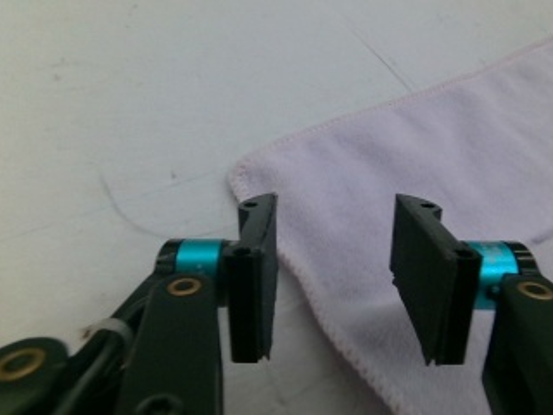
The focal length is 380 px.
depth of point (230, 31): 19.3 cm
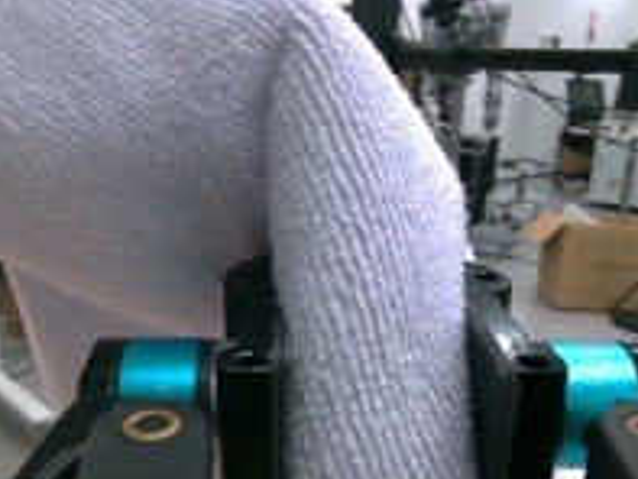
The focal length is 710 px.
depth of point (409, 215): 8.5 cm
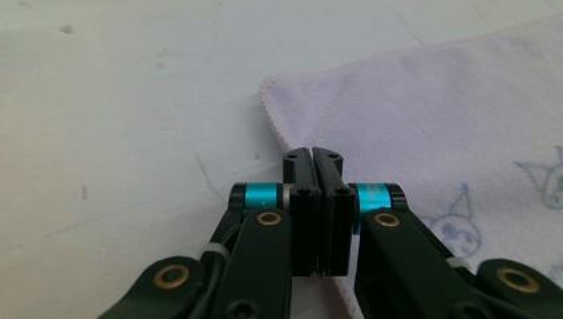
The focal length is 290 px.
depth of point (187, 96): 13.5 cm
